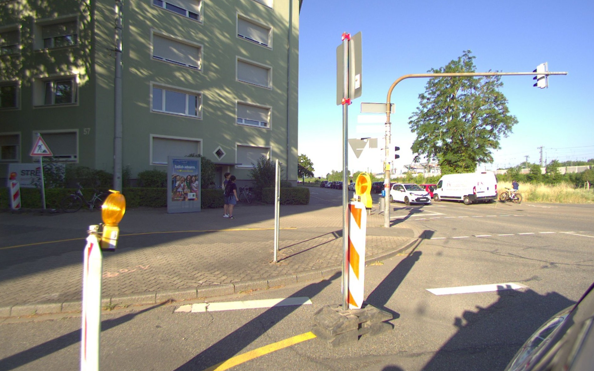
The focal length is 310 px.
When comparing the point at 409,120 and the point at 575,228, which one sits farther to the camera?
the point at 409,120

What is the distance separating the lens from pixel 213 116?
65.6ft

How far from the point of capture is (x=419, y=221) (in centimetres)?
1276

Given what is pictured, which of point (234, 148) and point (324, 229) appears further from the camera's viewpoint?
point (234, 148)

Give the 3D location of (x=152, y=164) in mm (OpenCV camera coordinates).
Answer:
(-8235, -1137, 17470)

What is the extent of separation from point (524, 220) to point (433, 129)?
24.6 m

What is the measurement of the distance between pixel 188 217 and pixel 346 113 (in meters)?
9.79

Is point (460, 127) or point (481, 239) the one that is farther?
point (460, 127)

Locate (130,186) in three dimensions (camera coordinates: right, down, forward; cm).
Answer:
(-833, 7, 1537)

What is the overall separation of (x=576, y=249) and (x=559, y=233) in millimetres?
2372

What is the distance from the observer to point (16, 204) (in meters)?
12.2

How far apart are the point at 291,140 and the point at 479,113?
71.5 feet

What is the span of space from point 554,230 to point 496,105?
30682 millimetres

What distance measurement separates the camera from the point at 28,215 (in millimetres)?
11625

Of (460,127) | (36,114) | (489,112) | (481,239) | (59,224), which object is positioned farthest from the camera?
(489,112)

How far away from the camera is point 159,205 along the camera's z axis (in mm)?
14572

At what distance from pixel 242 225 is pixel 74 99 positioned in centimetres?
1331

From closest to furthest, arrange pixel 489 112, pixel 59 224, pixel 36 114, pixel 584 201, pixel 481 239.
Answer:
pixel 481 239
pixel 59 224
pixel 36 114
pixel 584 201
pixel 489 112

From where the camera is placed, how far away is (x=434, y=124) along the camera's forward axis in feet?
115

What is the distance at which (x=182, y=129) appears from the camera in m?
18.6

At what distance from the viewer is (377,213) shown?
618 inches

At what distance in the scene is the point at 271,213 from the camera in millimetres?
13673

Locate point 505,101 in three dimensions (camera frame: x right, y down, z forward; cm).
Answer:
(2175, -840, 3246)
